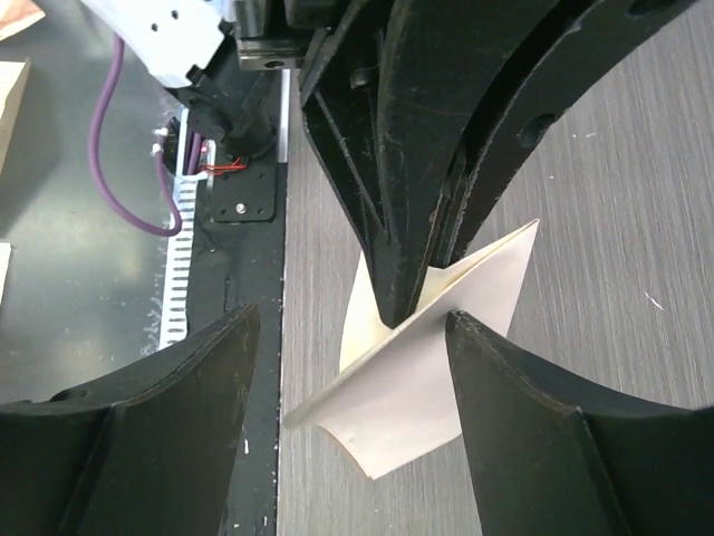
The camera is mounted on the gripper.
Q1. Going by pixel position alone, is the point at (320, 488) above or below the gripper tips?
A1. below

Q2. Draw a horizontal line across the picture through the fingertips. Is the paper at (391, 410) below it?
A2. yes

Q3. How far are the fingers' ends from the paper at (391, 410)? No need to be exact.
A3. 5cm

